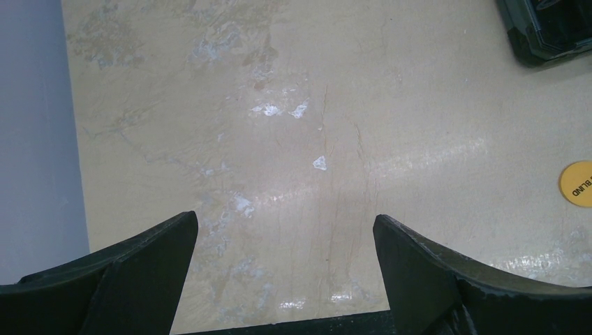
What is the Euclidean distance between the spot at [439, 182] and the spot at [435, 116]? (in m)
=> 0.076 m.
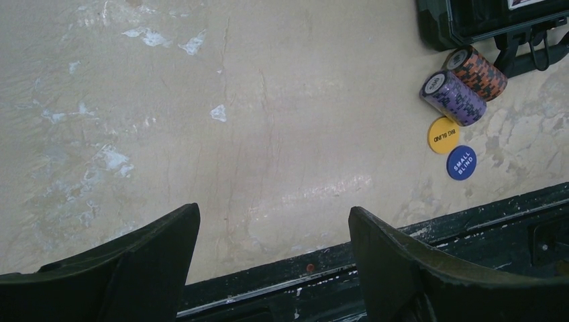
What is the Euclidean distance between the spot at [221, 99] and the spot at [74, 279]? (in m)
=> 0.255 m.
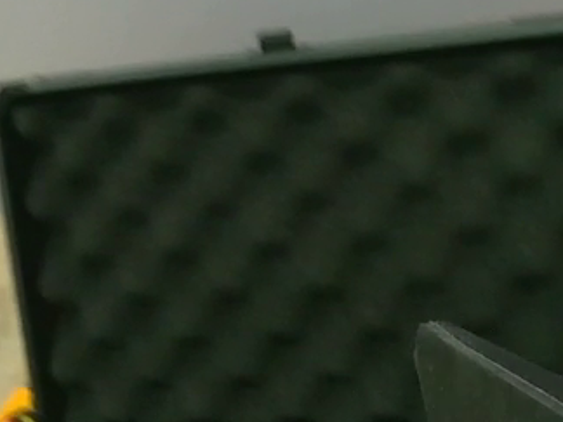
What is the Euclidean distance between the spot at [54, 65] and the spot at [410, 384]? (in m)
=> 0.303 m.
